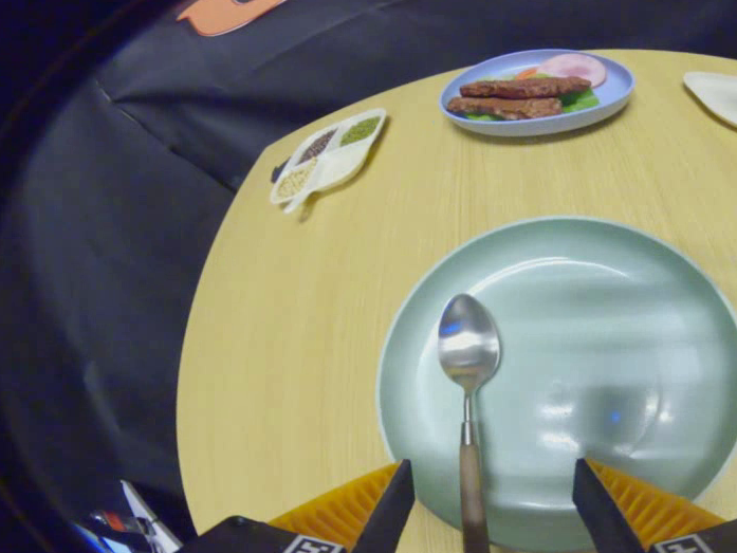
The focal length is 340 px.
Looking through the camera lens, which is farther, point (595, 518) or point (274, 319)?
point (274, 319)

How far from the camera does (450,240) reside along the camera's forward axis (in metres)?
0.254

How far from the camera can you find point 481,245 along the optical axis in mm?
203

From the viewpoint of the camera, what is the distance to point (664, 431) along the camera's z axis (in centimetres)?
10.5

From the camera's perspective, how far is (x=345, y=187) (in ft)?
1.236

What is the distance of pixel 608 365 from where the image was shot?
0.143 metres

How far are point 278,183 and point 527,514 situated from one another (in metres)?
0.488

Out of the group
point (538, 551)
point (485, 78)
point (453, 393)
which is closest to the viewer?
point (538, 551)

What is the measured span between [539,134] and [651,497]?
30.4 centimetres

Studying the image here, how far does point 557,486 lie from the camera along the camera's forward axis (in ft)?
0.412

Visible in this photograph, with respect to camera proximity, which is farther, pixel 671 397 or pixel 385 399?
pixel 385 399

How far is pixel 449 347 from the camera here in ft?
0.651

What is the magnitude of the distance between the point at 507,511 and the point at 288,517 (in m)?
0.125

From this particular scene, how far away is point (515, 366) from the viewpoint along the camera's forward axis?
0.174 metres

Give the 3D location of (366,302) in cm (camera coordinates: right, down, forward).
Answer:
(-0.2, 2.4, 27.2)

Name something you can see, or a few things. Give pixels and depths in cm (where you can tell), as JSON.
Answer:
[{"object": "white tray", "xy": [726, 95]}, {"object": "spoon", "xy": [470, 412], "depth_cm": 16.9}, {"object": "plate", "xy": [655, 357], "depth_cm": 12.7}]

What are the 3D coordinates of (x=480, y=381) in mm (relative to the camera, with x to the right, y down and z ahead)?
(62, 69, 178)
